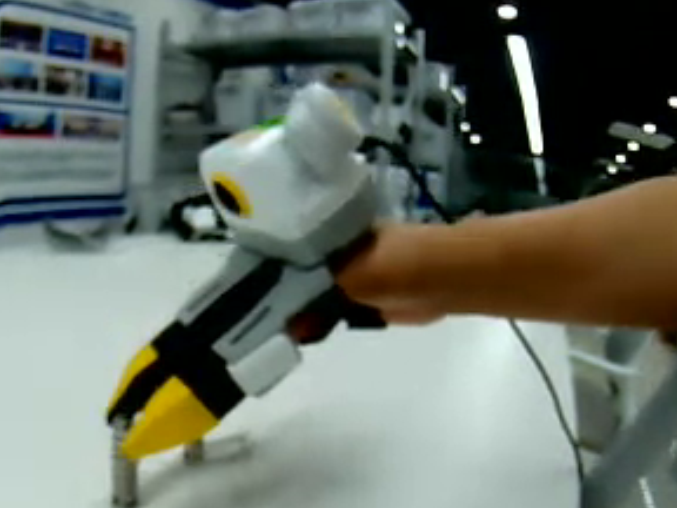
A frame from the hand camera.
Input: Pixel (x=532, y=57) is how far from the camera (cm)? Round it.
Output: Approximately 478 cm.
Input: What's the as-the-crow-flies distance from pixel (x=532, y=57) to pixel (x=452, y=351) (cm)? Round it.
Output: Approximately 513 cm.
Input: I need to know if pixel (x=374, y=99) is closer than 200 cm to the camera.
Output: No.
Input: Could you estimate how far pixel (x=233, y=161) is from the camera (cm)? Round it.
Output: Approximately 23 cm.
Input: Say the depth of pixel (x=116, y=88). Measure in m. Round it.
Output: Approximately 2.52 m.
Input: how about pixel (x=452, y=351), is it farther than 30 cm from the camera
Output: Yes.
